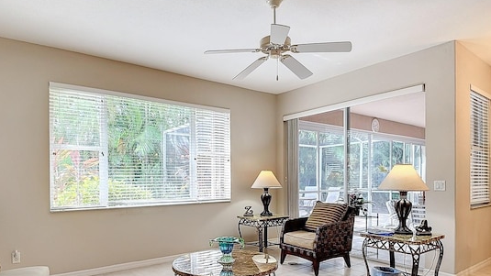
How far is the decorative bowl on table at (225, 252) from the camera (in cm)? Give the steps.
Edge pixels: (209, 243), (244, 243)
True span ≈ 31.0 cm
Span in the image = 244 − 209 = 35 px
Focal length ≈ 320 px
Depth = focal length × true span / span in the image = 320 × 31.0 / 35 = 283.4 cm
